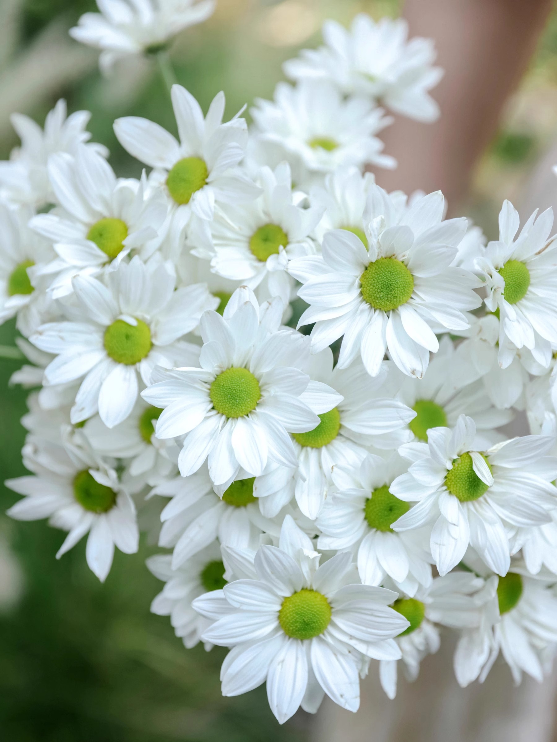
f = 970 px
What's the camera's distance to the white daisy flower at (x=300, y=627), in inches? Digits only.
11.2
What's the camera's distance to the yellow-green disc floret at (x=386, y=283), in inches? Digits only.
11.1
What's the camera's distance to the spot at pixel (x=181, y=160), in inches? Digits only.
12.2
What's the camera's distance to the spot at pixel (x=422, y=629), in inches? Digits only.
12.4
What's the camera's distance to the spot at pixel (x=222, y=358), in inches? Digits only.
11.0
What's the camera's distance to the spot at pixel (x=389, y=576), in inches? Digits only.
11.5
